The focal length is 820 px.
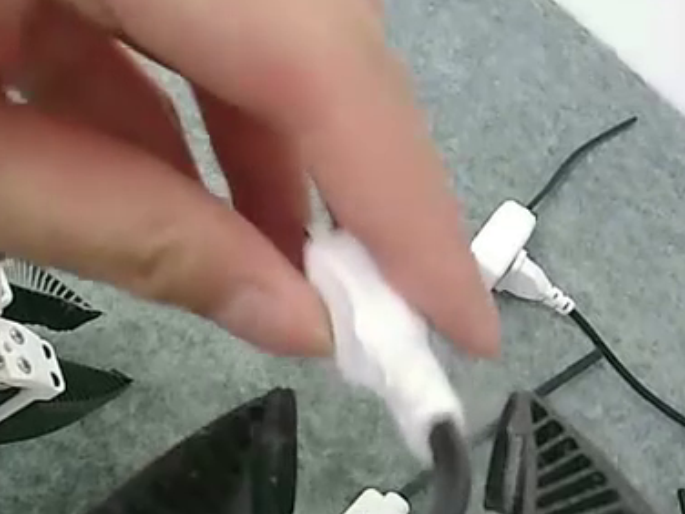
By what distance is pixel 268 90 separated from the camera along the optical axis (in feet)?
0.325

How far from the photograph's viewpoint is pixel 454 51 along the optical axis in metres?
0.502

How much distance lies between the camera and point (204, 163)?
0.420 meters

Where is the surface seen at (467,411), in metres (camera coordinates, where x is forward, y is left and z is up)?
(0.373, -0.057, -0.071)

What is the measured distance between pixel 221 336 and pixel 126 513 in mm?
274

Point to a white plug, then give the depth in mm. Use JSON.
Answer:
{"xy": [374, 332], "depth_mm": 118}

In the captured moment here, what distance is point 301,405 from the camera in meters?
0.358

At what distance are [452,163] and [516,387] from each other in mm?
134

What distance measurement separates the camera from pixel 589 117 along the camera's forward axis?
19.55 inches

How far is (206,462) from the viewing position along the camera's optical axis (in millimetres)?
107

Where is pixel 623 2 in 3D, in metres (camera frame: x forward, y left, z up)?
(0.514, -0.176, 0.159)

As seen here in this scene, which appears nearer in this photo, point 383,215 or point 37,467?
point 383,215

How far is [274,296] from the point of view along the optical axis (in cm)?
11.7

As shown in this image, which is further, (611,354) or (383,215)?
(611,354)

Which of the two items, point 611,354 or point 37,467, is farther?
point 611,354

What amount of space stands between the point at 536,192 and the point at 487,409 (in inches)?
5.49

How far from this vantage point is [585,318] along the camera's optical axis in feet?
1.365

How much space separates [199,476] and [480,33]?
45.6cm
